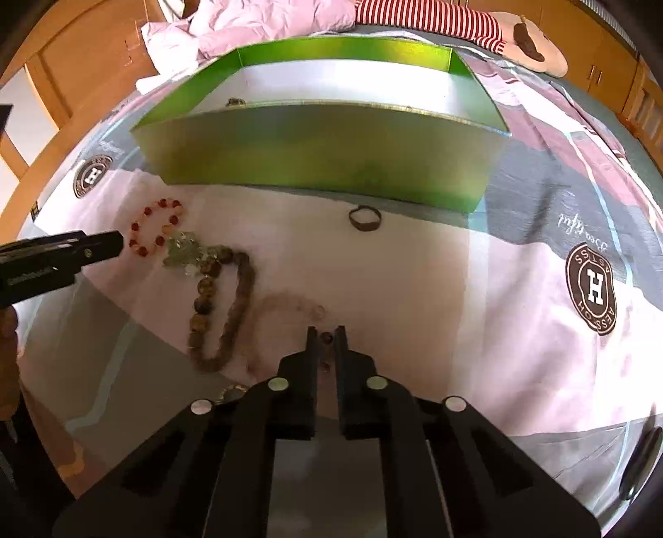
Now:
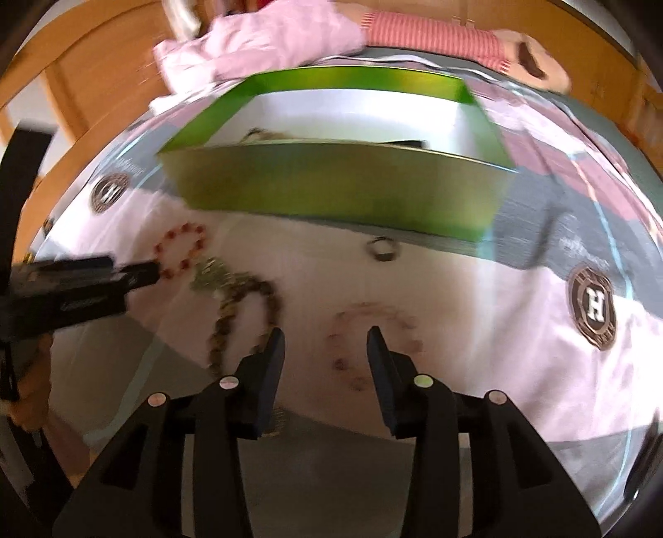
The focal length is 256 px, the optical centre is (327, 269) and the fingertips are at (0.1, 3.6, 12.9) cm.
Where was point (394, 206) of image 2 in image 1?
[378, 173]
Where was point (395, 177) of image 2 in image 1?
[378, 141]
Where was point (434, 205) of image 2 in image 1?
[420, 171]
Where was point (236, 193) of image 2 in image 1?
[213, 165]
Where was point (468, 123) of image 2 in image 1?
[460, 95]
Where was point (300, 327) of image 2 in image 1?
[275, 300]
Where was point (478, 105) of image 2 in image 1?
[470, 74]
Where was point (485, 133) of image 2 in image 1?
[476, 103]
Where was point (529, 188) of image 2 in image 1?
[524, 161]
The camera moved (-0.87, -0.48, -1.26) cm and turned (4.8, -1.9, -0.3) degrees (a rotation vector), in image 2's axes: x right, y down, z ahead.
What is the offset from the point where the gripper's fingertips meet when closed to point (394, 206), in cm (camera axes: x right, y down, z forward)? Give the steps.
In image 1: (378, 173)
Lens distortion: too large to triangulate
Depth ≈ 16.8 cm
Right of the camera ≈ 4.6 cm
Down from the camera ≈ -4.3 cm
Offset = (right, down, depth) - fingertips = (4.6, -4.3, 16.8) - (0.1, 3.6, 12.9) = (4.5, -7.9, 3.9) cm
Would closing now pinch that exact spot? no
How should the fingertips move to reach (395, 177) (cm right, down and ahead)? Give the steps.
In image 1: (378, 141)
Lens distortion: too large to triangulate
Depth ≈ 14.6 cm
Right of the camera ≈ 4.1 cm
Down from the camera ≈ -5.6 cm
Offset = (right, down, depth) - fingertips = (4.1, -5.6, 14.6) - (0.1, 3.6, 12.9) = (4.0, -9.2, 1.7) cm
Would closing now pinch that exact spot? no
